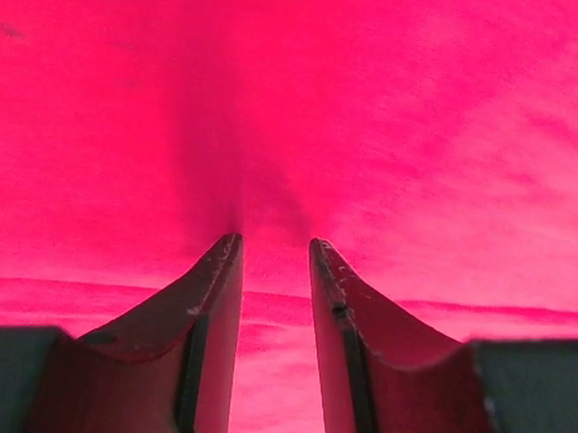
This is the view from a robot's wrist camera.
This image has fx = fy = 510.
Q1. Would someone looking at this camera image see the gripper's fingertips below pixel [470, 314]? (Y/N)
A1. N

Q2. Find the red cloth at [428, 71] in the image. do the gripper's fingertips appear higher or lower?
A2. lower

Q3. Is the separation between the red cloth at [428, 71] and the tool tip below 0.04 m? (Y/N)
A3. N

